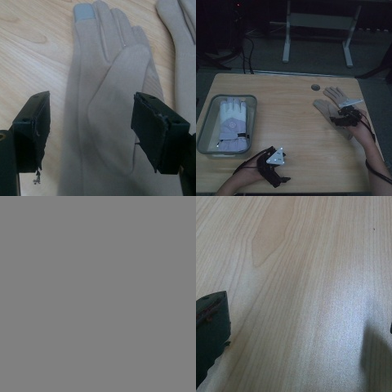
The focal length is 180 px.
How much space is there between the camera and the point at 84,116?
138 millimetres

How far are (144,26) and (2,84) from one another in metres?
0.16

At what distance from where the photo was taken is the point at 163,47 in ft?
0.65

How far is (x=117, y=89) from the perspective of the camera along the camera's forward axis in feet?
0.48

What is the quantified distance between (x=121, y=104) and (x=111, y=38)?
70 mm

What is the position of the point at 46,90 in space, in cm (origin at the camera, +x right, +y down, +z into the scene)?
(-4.7, -0.7, 15.5)

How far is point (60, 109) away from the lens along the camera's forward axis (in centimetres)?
14.7

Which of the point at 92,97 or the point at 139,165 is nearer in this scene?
the point at 139,165

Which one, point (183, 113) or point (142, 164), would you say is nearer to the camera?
point (142, 164)

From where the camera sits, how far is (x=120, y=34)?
178 millimetres

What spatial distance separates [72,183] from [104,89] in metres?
0.07

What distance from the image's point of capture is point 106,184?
0.362 feet

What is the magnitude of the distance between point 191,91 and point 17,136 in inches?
5.91

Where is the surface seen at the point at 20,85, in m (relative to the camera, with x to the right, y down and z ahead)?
(-0.070, -0.011, 0.153)

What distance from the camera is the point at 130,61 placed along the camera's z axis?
6.29 inches

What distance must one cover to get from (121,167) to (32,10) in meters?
0.18

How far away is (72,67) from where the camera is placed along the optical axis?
0.535ft

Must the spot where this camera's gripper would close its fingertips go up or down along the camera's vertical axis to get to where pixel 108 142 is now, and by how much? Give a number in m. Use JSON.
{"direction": "down", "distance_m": 0.024}

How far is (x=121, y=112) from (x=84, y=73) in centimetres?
4.9

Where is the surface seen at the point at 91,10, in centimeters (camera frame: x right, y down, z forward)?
(-0.7, -8.9, 18.0)

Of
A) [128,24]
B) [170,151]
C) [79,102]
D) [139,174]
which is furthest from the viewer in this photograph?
[128,24]

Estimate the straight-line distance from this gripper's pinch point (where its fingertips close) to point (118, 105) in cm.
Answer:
3.5

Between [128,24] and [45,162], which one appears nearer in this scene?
[45,162]

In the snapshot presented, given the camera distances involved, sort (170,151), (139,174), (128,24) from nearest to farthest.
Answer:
(170,151), (139,174), (128,24)

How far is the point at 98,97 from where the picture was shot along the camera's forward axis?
143 mm

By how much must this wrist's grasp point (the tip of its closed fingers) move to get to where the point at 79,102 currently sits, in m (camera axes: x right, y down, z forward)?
(-0.009, -0.003, 0.033)

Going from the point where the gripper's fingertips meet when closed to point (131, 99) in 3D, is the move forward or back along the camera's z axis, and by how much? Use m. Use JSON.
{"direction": "forward", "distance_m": 0.031}
